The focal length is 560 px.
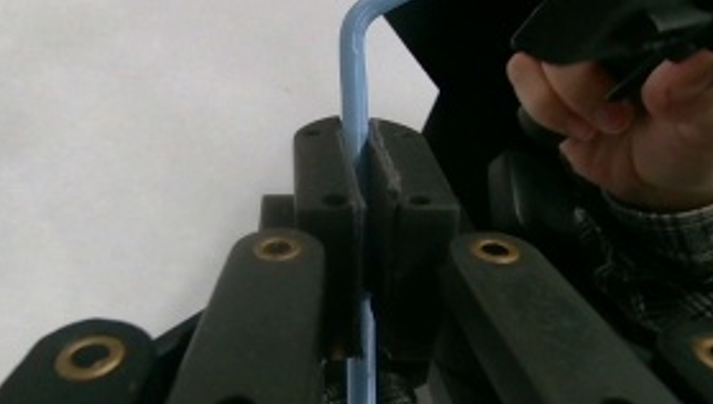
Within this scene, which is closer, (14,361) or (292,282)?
(292,282)

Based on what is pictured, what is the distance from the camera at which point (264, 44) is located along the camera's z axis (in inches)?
12.96

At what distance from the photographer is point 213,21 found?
29.8cm

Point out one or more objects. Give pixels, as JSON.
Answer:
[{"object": "thin wire", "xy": [353, 77]}]

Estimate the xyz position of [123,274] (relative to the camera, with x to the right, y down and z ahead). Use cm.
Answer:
(-8.1, 2.5, 18.8)

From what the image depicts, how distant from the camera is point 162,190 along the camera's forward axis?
0.219 meters

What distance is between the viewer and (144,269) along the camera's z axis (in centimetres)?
19.6

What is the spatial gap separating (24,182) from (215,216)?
0.261ft

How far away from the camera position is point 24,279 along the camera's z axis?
0.526 ft

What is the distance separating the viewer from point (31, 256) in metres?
0.165

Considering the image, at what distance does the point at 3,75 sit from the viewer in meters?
0.186

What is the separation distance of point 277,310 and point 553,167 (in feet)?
1.226

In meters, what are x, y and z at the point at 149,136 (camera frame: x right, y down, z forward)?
(-0.086, -0.027, 0.227)

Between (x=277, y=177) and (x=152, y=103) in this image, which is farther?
(x=277, y=177)

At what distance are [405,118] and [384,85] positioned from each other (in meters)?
0.030

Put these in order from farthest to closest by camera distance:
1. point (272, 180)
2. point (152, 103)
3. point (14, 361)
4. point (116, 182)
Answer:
point (272, 180) > point (152, 103) > point (116, 182) > point (14, 361)

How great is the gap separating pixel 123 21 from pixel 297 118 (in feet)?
0.359

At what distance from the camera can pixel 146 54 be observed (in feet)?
0.809
